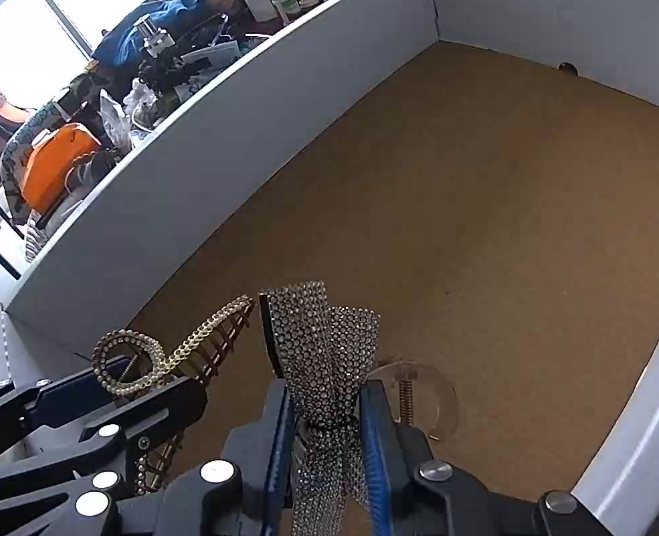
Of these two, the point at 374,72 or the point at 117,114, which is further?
the point at 117,114

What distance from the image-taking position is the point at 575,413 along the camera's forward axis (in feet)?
0.531

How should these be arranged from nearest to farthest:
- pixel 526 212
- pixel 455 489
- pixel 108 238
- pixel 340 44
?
pixel 455 489 → pixel 526 212 → pixel 108 238 → pixel 340 44

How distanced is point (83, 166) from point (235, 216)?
0.348m

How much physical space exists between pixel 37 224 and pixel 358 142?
1.742 ft

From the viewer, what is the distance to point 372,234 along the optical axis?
0.262 metres

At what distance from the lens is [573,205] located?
0.221 meters

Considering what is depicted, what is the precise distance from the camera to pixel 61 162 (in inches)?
20.19

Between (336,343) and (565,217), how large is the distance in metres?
0.179

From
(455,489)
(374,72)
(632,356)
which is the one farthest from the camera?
(374,72)

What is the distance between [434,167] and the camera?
0.276 m

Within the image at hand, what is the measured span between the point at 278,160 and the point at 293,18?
1.822ft

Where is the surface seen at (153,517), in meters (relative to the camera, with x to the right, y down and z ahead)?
(-0.034, 0.047, 0.063)

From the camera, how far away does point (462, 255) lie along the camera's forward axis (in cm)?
23.1

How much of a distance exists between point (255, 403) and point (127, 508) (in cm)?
16.4

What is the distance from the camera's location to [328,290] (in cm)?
25.1

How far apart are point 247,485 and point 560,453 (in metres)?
0.155

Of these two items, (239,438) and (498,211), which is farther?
(498,211)

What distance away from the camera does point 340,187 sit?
0.970 ft

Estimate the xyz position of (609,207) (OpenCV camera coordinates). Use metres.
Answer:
(0.173, -0.040, 0.210)

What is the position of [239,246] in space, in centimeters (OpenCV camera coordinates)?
(-6.6, -1.6, 29.8)

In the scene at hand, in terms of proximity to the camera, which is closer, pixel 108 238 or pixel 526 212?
pixel 526 212

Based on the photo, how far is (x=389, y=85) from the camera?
34.8 centimetres
